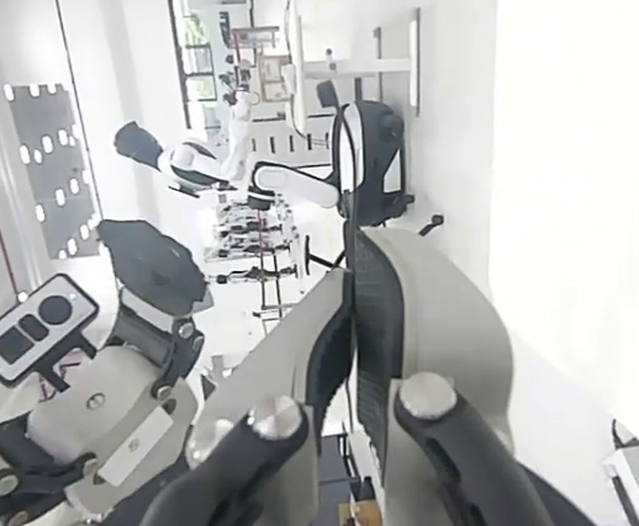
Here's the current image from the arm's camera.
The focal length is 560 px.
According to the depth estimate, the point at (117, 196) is 6.67 m from the camera.
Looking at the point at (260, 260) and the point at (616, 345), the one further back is the point at (260, 260).
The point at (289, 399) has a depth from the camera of 0.09 m.
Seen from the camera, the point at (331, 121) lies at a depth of 3.24 m.
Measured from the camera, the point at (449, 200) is 2.43 m away.
